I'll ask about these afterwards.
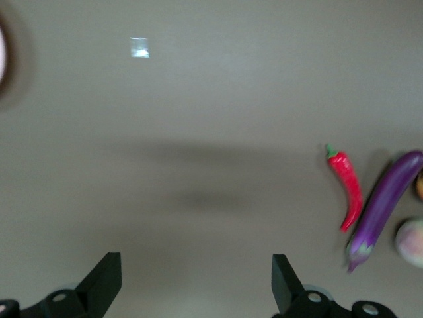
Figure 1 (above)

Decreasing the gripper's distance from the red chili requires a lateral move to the right.
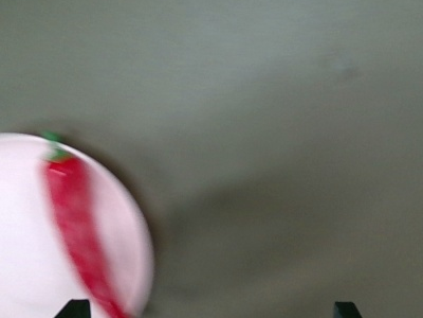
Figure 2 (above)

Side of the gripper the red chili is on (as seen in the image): left
